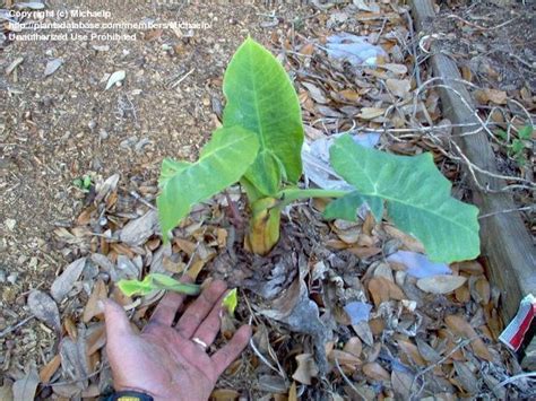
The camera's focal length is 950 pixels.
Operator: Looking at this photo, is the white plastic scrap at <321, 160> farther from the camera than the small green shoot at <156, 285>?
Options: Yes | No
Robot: Yes
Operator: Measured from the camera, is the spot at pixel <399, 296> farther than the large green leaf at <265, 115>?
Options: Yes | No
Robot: Yes
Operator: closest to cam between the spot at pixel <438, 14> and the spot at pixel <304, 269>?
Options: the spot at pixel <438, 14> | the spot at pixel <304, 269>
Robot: the spot at pixel <304, 269>
